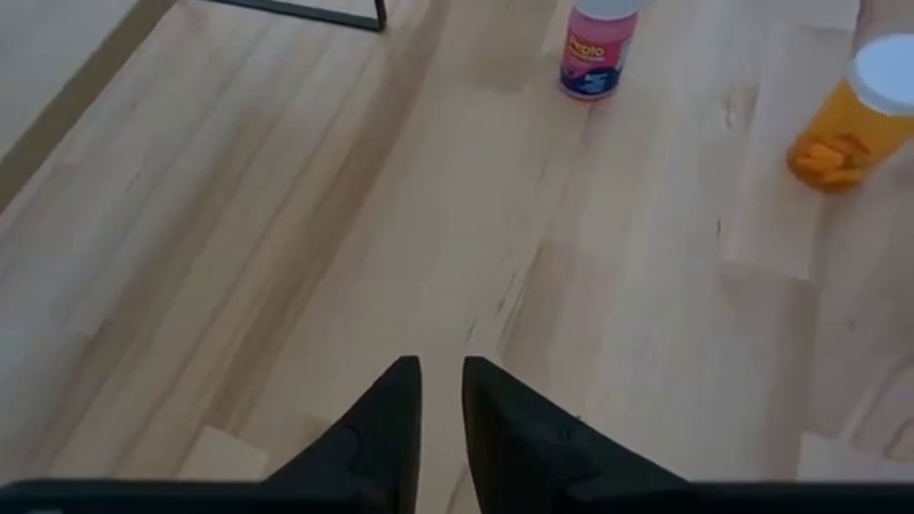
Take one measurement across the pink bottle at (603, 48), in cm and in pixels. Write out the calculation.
Physical span: about 3.7 cm
Edges: (564, 41), (626, 52)
Span in the image = sqrt((626 - 564)^2 + (52 - 41)^2) = 63 px
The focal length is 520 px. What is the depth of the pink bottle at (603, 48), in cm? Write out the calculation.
Depth = focal length * physical span / span in the image = 520 * 3.7 / 63 = 30.5 cm
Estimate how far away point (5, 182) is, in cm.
17.8
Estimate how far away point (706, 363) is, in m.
0.256
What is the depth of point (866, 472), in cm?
22.8
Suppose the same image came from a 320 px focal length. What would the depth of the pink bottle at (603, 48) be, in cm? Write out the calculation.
Depth = focal length * physical span / span in the image = 320 * 3.7 / 63 = 18.8 cm
